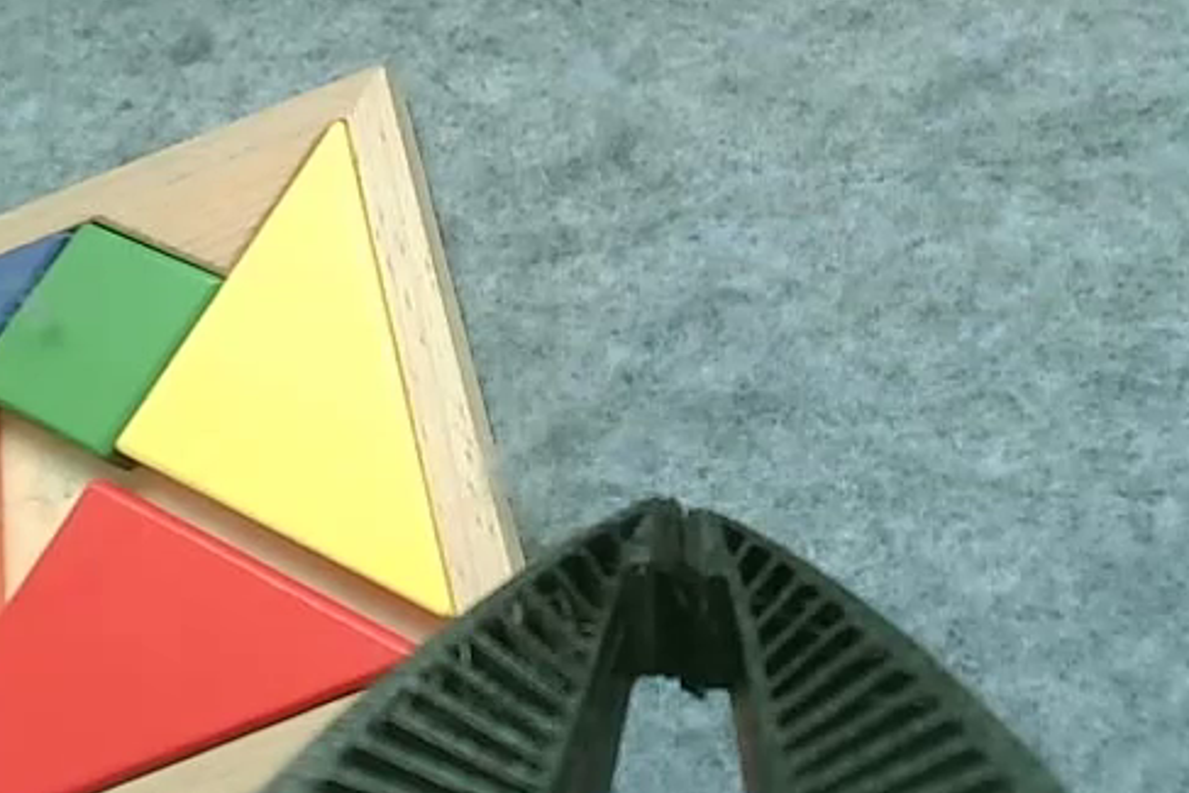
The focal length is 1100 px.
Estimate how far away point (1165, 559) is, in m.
0.155
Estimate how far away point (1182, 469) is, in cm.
16.0
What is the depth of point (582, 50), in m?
0.210
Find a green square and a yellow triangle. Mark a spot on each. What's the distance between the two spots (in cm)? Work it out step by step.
Green square: pixel (84, 347), depth: about 18.8 cm
Yellow triangle: pixel (279, 413), depth: about 17.7 cm
Difference across the image: about 3.9 cm
Depth difference = 18.8 - 17.7 = 1.1 cm
Distance = sqrt(difference across the image^2 + depth difference^2) = sqrt(3.9^2 + 1.1^2) = 4.1 cm
